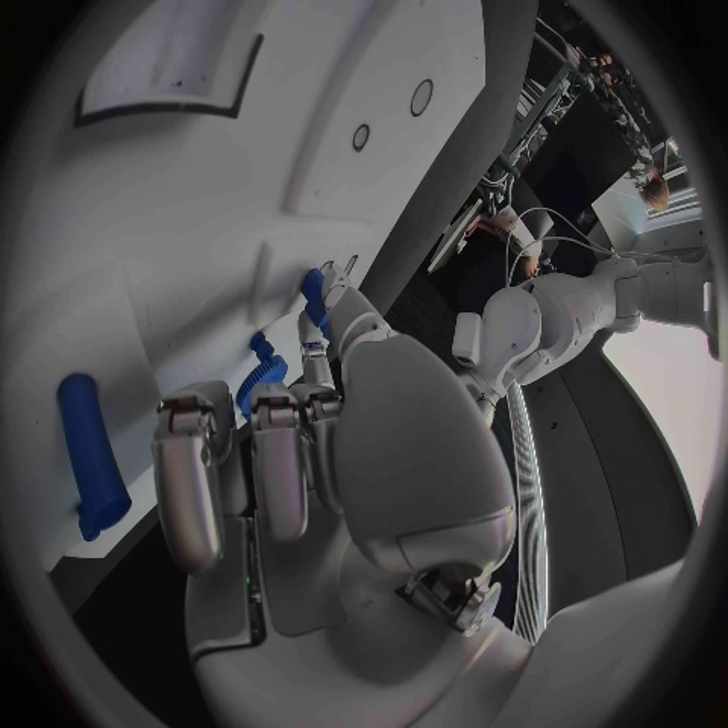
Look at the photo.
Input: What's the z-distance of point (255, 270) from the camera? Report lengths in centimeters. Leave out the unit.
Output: 9.8
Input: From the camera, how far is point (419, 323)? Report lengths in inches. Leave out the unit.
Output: 66.6
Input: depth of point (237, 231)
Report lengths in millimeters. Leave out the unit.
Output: 71
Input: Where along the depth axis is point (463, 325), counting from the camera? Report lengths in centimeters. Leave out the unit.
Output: 22.6
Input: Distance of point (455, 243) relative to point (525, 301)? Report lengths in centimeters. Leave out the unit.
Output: 176.9
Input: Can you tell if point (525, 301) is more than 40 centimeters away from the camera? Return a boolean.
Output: False
